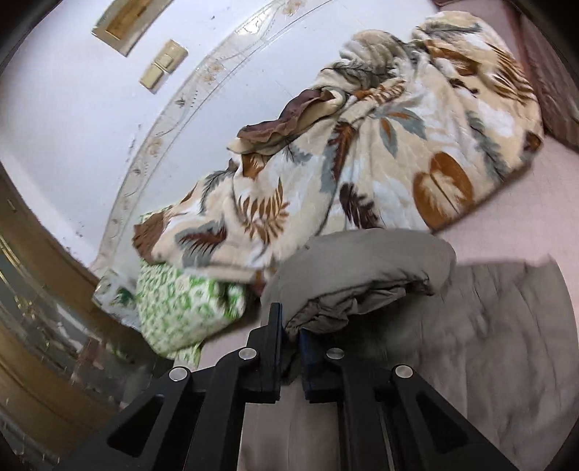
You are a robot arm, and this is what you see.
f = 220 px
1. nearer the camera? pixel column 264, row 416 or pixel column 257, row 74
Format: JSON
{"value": "pixel column 264, row 416"}
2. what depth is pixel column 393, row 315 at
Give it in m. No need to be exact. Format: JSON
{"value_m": 0.28}
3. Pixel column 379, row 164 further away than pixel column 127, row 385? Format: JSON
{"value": false}
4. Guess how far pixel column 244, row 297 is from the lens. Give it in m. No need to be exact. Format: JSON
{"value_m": 0.48}
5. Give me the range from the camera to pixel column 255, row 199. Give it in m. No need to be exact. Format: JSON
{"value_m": 0.45}
